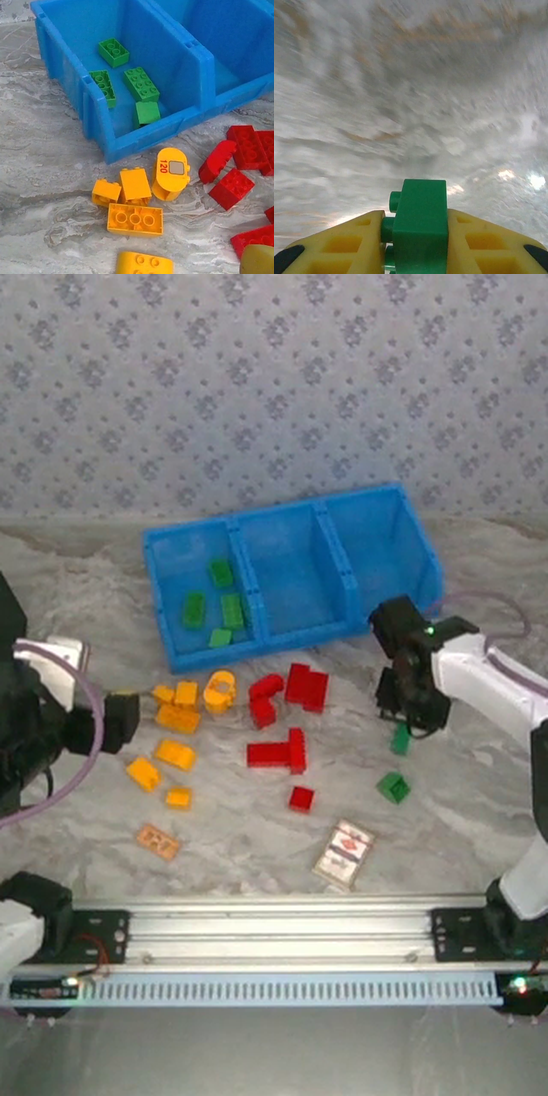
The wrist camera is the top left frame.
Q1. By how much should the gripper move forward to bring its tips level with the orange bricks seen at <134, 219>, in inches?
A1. approximately 8 inches

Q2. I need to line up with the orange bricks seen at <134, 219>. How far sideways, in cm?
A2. right: 4 centimetres

